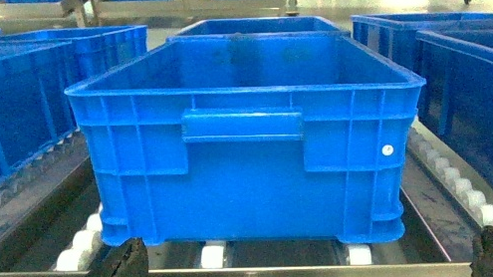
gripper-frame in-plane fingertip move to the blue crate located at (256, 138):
0.9in left; 3.3in down
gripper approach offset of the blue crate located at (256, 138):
8.8in
